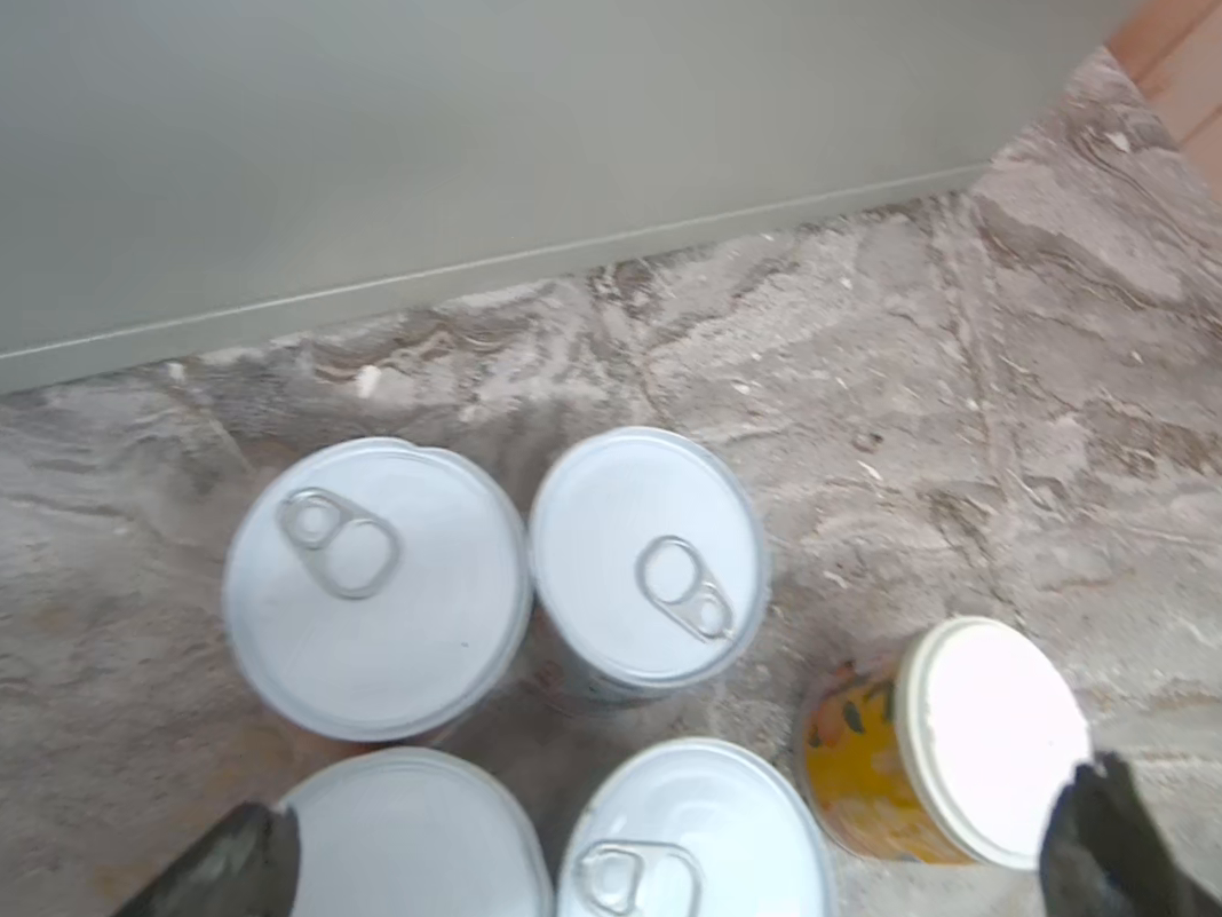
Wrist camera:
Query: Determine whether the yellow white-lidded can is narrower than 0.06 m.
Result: no
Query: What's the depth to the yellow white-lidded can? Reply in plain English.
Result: That's 0.227 m.
